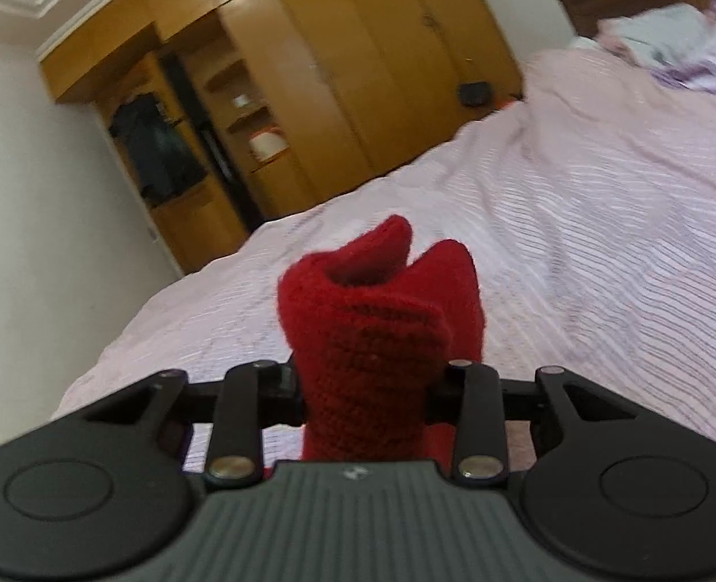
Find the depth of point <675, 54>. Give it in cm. 62.5 centimeters
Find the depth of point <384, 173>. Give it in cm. 246.0 centimeters
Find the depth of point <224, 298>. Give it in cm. 92.3 centimeters
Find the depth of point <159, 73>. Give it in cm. 242.4 centimeters
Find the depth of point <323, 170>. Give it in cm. 248.6 centimeters
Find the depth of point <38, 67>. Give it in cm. 208.2 centimeters
